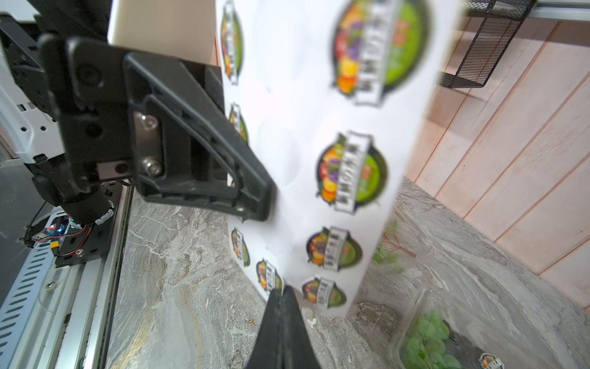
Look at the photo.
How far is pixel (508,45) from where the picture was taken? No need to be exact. Around 40 cm.
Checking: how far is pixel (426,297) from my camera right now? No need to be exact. Around 34 cm.
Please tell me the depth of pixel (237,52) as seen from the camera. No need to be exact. Around 8 cm.
